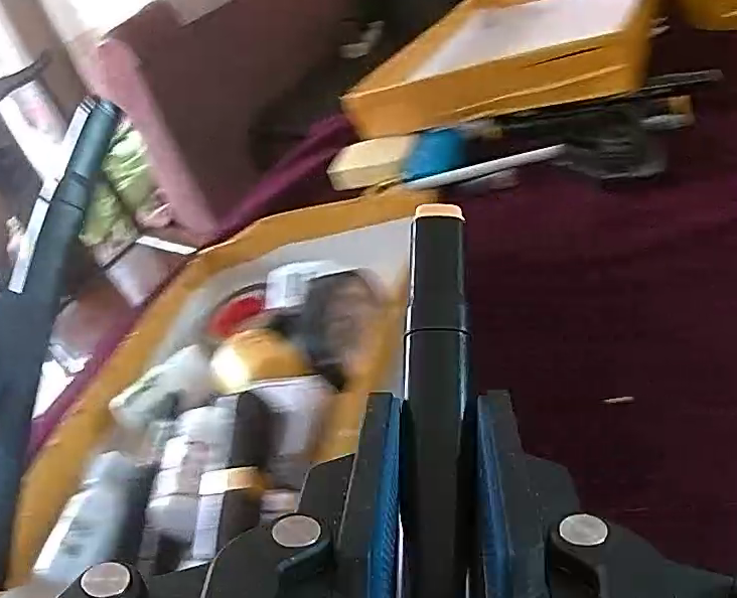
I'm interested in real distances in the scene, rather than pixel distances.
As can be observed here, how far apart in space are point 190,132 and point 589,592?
1427mm

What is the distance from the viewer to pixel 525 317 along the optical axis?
296 mm

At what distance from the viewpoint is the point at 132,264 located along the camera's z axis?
1.316 m

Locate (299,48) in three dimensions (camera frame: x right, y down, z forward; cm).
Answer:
(-19.3, -66.0, 154.8)

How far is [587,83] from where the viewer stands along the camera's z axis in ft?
1.221

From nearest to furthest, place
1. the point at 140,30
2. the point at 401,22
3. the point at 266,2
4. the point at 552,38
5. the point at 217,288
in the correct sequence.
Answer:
the point at 217,288
the point at 552,38
the point at 140,30
the point at 266,2
the point at 401,22

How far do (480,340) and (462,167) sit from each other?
0.573 ft

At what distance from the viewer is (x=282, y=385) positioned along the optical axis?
0.245 meters

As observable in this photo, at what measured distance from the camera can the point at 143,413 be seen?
311mm

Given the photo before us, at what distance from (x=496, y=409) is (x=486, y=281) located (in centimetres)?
22.5

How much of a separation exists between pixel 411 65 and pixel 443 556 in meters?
0.526

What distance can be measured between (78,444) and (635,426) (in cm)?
28.9

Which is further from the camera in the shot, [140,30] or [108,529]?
[140,30]

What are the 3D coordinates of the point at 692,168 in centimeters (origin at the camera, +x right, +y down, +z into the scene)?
(19.0, -7.5, 32.4)

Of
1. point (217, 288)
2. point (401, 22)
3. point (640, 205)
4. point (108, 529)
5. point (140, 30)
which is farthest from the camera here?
point (401, 22)

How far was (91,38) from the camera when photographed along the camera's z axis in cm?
277.4

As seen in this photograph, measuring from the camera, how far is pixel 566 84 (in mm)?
380

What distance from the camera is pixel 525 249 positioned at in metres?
0.336

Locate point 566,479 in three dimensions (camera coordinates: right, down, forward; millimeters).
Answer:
(31, 29, 92)

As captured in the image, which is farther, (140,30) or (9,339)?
(140,30)

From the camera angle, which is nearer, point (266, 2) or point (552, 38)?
point (552, 38)

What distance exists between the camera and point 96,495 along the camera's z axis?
0.898 feet

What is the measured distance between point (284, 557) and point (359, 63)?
1605mm
